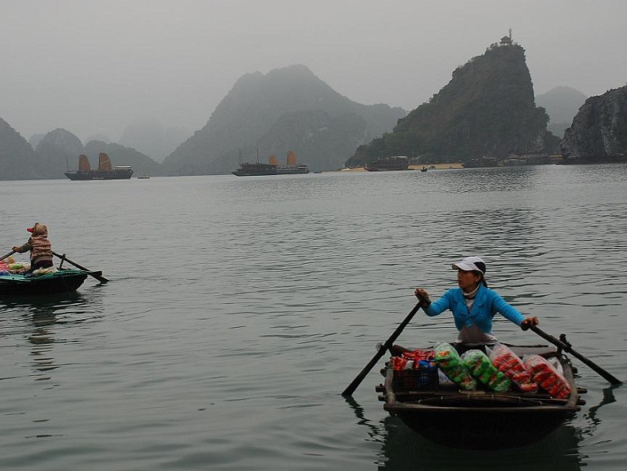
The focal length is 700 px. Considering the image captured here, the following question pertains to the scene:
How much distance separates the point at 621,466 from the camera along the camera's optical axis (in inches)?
326

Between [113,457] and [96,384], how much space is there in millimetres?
3287

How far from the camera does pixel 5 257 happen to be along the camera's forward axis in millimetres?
21826

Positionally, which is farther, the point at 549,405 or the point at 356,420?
the point at 356,420

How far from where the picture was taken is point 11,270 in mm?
22342

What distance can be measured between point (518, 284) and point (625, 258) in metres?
6.34

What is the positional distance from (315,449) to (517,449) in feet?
8.32

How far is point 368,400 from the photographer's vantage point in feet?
35.1

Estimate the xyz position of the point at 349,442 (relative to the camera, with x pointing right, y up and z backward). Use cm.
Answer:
(47, -273, -919)

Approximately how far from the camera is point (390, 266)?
24816 mm

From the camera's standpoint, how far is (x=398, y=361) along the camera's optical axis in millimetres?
8698

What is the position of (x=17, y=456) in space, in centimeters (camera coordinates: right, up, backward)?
(-383, -285, -901)

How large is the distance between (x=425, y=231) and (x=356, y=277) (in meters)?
15.6

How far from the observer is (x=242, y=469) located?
853cm

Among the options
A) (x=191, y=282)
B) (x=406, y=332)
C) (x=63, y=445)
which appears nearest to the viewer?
(x=63, y=445)

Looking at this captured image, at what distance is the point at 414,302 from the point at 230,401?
8.41m

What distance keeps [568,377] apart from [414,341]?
17.4 feet

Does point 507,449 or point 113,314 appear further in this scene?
point 113,314

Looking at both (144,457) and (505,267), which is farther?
(505,267)

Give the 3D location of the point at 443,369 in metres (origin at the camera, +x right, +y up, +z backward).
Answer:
(1.57, -1.61, -8.38)

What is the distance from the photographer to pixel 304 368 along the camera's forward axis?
492 inches

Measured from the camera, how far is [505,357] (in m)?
8.32

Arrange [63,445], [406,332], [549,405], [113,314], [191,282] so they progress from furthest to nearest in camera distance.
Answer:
[191,282]
[113,314]
[406,332]
[63,445]
[549,405]
